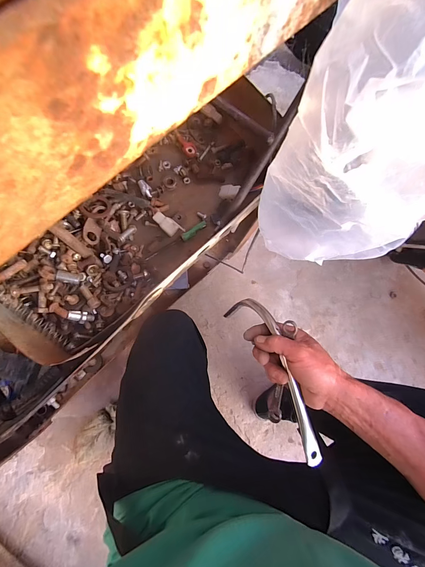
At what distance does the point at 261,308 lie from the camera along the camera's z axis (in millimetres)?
406

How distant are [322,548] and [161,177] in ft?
1.461

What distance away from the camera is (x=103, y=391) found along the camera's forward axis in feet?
2.453

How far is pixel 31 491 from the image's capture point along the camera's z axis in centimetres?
68.7

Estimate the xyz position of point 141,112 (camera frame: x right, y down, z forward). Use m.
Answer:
(-0.016, -0.038, 0.060)

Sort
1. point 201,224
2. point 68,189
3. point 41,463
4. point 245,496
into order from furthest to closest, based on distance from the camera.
point 41,463 > point 245,496 > point 201,224 > point 68,189

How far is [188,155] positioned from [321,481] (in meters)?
0.488

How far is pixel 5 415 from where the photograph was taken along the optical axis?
0.877ft

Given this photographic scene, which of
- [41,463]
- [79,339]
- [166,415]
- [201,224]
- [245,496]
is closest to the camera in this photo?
[79,339]

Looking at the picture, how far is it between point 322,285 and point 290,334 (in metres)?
0.533

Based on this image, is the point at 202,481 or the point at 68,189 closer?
the point at 68,189

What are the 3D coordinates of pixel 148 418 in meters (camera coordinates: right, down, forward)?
(-0.112, 0.237, 0.477)

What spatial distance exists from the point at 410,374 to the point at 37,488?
1081mm

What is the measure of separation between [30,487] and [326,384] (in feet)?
2.643

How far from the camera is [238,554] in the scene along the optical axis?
10.11 inches

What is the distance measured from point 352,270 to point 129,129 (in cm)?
90.3

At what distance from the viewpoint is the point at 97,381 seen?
74.3 centimetres

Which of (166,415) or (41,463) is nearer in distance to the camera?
(166,415)

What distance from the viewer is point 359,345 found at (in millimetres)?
820

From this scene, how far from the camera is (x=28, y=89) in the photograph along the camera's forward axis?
0.039 m

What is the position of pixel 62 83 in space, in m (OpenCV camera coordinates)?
(-0.023, -0.031, 0.042)

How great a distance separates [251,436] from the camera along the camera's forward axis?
2.475 feet

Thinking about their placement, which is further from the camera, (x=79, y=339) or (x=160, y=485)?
(x=160, y=485)
